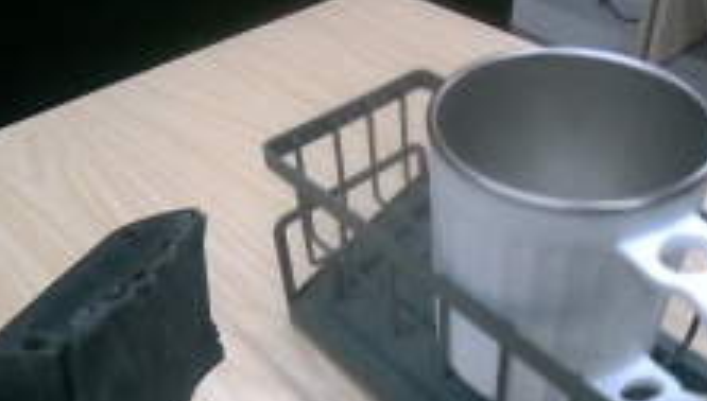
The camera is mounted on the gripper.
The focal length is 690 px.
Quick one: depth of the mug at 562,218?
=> 17.6 centimetres.
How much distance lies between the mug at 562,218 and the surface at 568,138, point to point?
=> 8.5 centimetres.
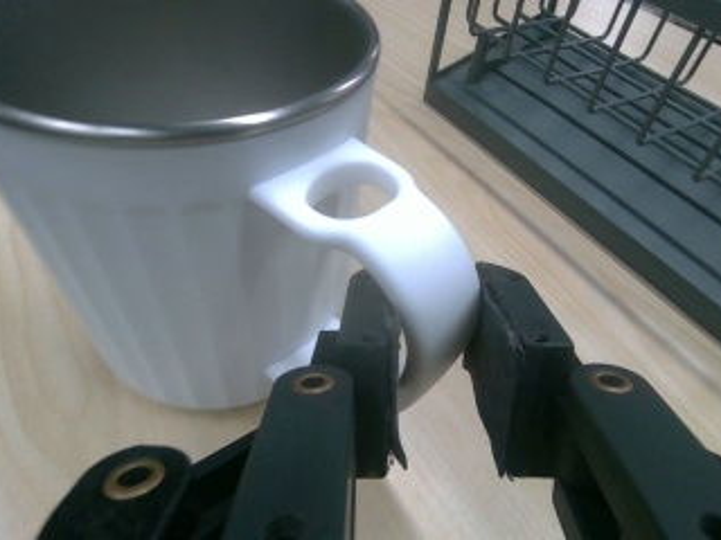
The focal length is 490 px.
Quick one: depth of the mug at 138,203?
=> 9.0 centimetres.
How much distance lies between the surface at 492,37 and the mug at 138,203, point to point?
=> 23.7 centimetres.
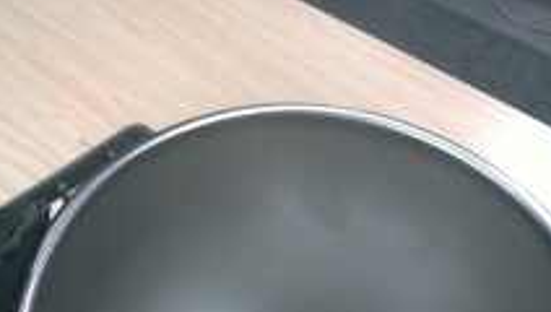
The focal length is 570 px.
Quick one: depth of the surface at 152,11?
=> 43.1 centimetres.
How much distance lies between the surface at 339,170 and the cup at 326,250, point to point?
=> 1.6 centimetres.
